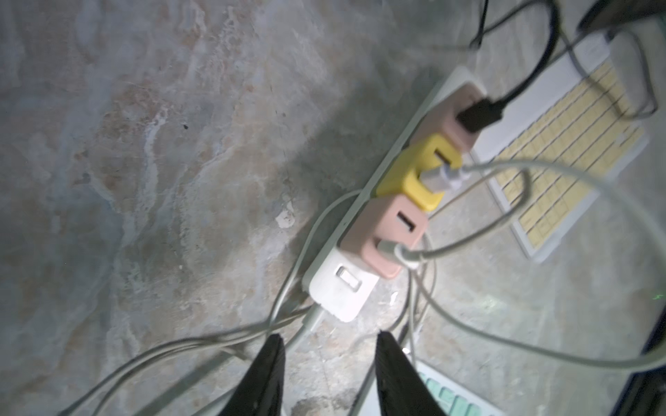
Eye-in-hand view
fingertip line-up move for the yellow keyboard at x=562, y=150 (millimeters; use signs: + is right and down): [259, -28]
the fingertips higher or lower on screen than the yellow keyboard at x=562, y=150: lower
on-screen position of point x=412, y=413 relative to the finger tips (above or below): below
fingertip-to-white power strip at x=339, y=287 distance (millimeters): 62
